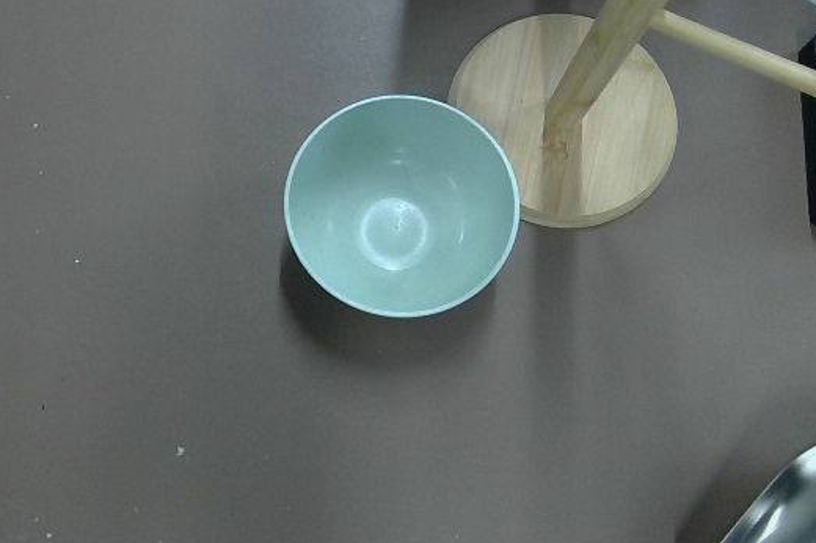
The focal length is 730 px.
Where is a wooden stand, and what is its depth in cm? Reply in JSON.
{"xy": [573, 96], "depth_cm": 43.2}
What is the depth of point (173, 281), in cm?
46.5
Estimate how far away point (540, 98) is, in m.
0.48
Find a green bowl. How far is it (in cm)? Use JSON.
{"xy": [402, 190], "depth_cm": 46.5}
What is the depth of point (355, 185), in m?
0.46
